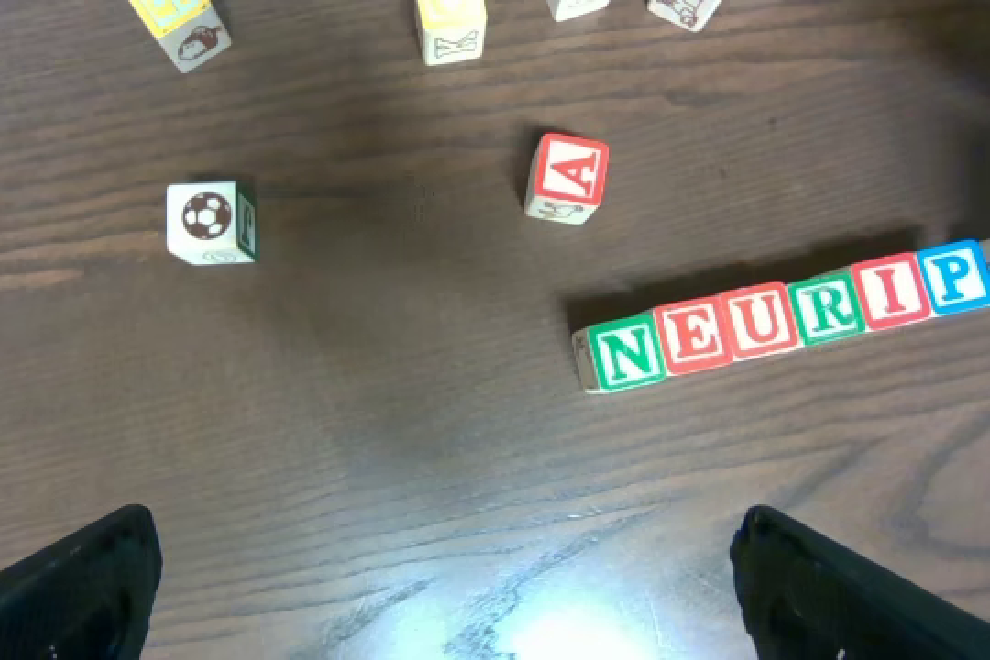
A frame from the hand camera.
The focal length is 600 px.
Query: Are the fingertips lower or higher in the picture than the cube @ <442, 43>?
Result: lower
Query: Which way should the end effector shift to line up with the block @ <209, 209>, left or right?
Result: left
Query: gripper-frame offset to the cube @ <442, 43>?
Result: right by 1 mm / up by 71 mm / forward by 238 mm
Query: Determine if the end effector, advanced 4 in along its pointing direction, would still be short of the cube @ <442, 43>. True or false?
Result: true
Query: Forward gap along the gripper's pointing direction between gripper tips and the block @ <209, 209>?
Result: 180 mm
